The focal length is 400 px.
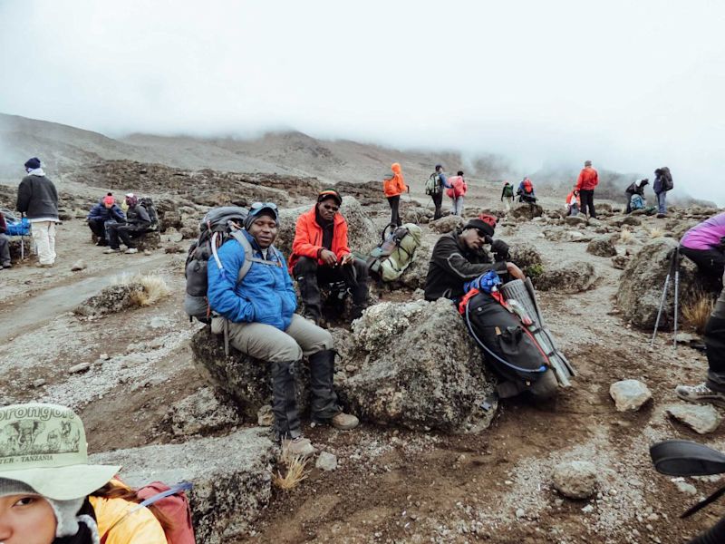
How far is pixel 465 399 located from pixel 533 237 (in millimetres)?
10643

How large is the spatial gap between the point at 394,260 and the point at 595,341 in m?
3.74

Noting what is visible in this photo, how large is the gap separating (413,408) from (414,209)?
57.8ft

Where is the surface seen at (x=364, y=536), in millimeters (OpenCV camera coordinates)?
(16, 1829, 2742)

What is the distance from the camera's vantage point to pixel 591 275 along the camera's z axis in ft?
25.4

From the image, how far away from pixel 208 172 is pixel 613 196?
2397 inches

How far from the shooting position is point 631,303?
600 centimetres

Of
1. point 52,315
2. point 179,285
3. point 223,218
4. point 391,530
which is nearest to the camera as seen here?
point 391,530

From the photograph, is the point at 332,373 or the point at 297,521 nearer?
the point at 297,521

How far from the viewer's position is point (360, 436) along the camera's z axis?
3.79 metres

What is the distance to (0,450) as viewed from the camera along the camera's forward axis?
55.7 inches

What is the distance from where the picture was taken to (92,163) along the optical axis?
139ft

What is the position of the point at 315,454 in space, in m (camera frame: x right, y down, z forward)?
(-0.42, 1.63, 3.53)

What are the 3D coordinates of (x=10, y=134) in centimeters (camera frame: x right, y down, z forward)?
(-4891, -1907, 5503)

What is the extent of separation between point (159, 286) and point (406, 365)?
654cm

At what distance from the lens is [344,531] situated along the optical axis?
279cm

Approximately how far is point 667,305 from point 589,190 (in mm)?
12844

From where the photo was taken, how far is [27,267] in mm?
11164

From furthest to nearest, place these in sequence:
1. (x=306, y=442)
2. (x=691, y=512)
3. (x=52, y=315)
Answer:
(x=52, y=315) → (x=306, y=442) → (x=691, y=512)

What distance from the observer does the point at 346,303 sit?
608 cm

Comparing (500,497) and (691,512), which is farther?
(500,497)

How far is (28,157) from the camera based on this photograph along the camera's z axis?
4525cm

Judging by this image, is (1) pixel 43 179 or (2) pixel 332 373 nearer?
(2) pixel 332 373
